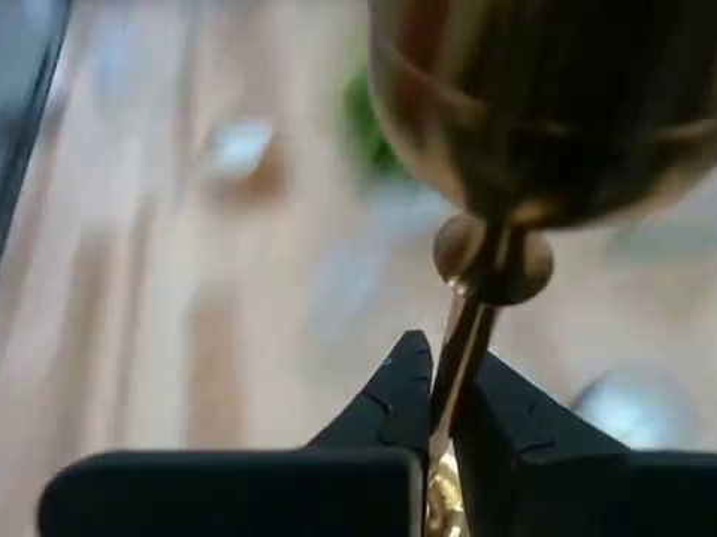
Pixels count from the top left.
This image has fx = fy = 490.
Give the depth of the small knob at pixel <493, 267> relative to the camera. 7 centimeters
Give the depth of the surface at <605, 285> relative to the camera. 37 centimeters
Give the depth of the surface at <39, 387> relative to the camera. 34 centimeters
Give the depth of the surface at <166, 334> relative to the camera. 36 centimeters
Give the depth of the surface at <187, 157> relative to the camera. 46 centimeters
Give the depth of the surface at <26, 442> relative to the camera. 32 centimeters
What distance is the surface at <259, 211> from the camera at? 42 centimeters
